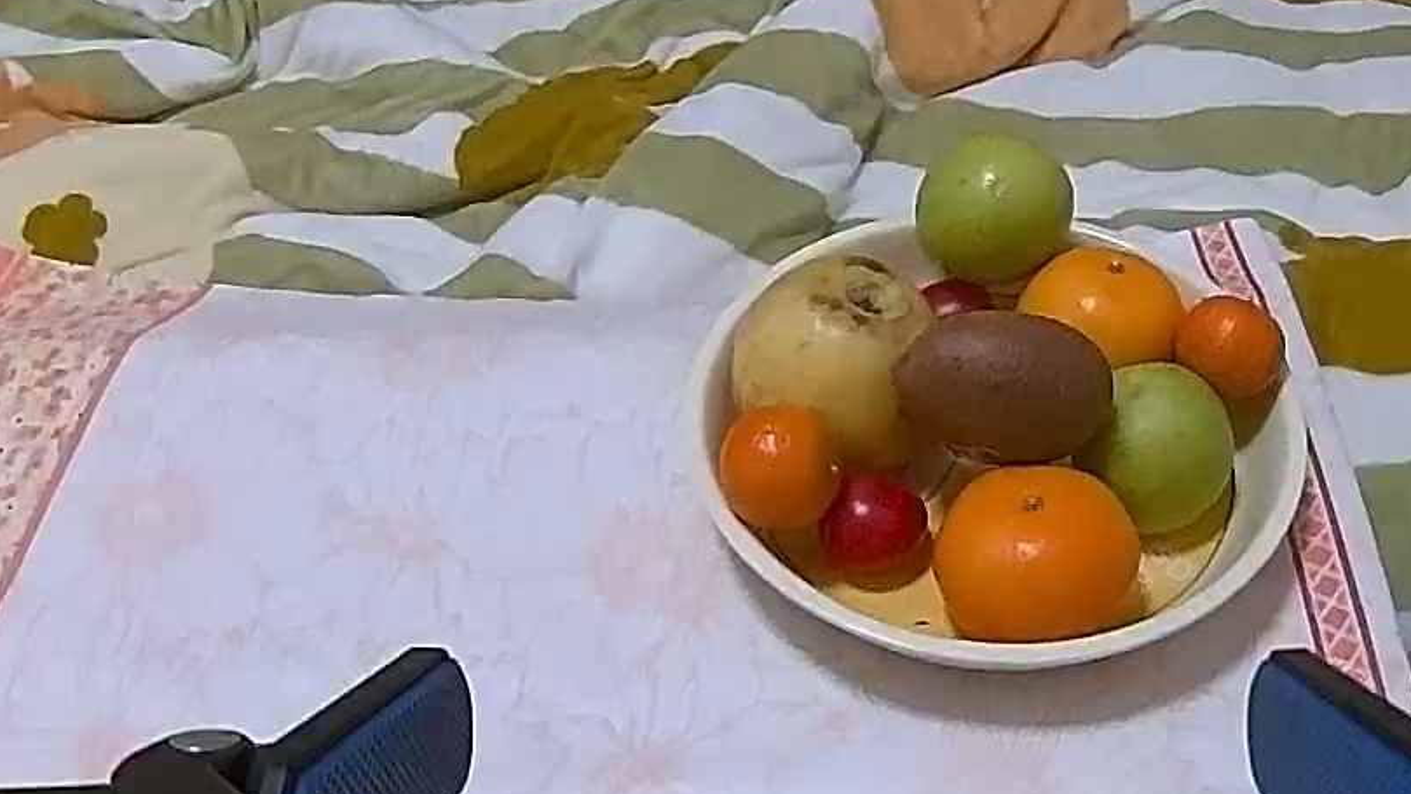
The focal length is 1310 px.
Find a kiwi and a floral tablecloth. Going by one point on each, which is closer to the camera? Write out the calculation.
Kiwi: pixel (1002, 383), depth: about 37.2 cm
Floral tablecloth: pixel (522, 503), depth: about 43.2 cm
Depths: 37.2 < 43.2
Closer: kiwi
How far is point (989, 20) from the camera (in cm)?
98.4
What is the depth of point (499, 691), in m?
0.376
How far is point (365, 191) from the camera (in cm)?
86.3
